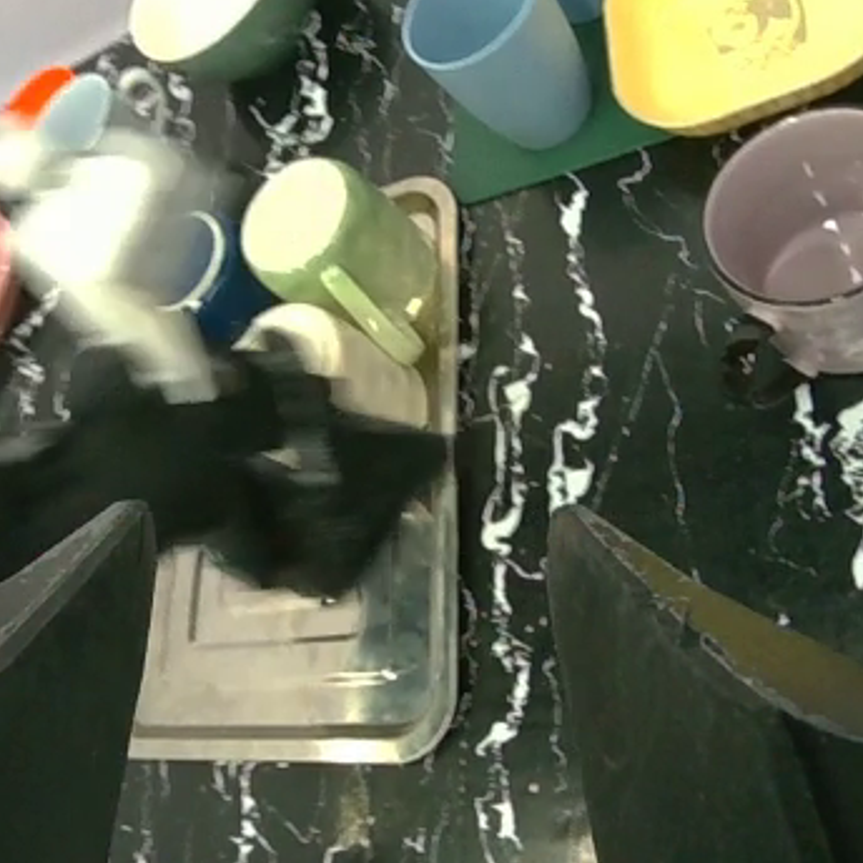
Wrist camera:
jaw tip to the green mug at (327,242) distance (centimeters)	39.6
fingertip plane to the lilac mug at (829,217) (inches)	10.8
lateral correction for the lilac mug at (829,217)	right
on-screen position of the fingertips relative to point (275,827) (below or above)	above
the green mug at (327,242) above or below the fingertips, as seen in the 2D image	above
